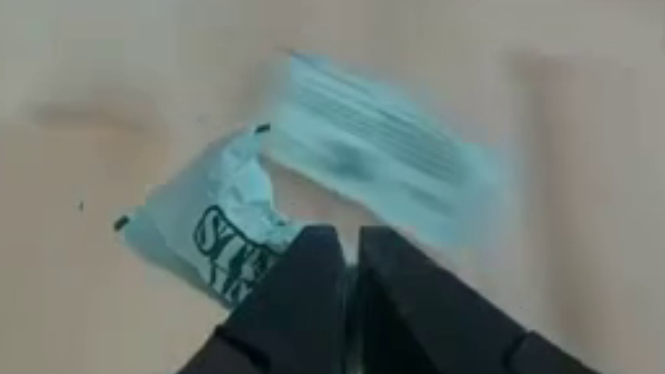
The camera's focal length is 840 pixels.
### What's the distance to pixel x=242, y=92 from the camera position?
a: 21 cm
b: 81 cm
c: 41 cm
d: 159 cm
a

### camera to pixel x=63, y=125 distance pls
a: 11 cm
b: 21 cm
b

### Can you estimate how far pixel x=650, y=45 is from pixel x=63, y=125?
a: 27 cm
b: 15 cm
b

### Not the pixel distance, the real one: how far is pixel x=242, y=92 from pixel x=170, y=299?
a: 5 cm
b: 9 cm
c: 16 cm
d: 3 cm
a

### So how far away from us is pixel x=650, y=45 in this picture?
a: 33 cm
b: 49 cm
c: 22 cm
c

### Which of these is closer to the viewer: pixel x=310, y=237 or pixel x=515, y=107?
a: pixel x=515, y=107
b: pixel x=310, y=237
b

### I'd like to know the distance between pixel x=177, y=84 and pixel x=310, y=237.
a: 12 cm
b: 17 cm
a

